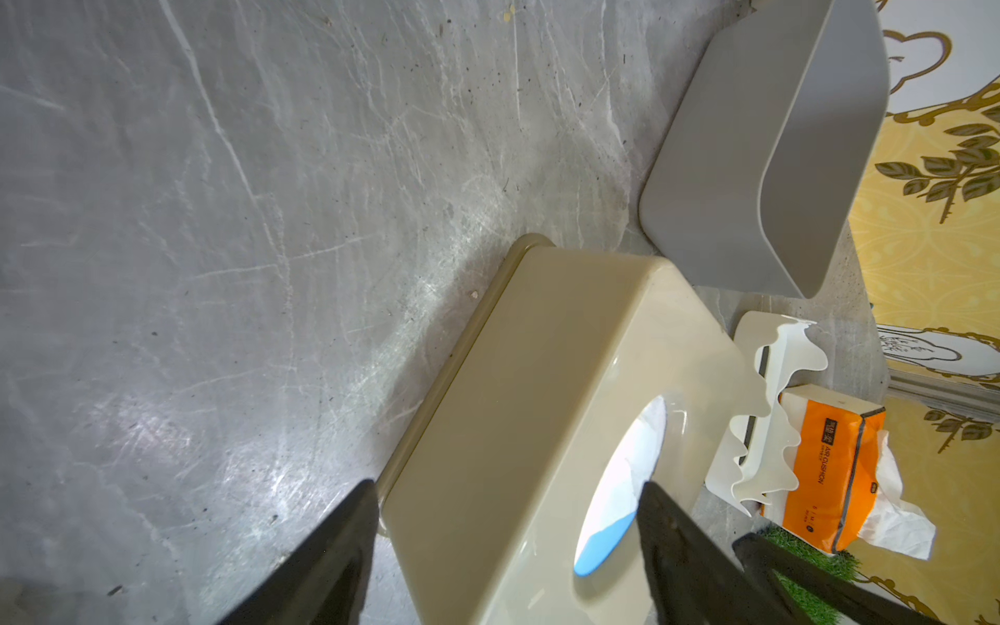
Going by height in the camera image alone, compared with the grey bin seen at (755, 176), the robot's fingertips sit lower.
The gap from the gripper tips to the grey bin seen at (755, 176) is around 0.214 metres.
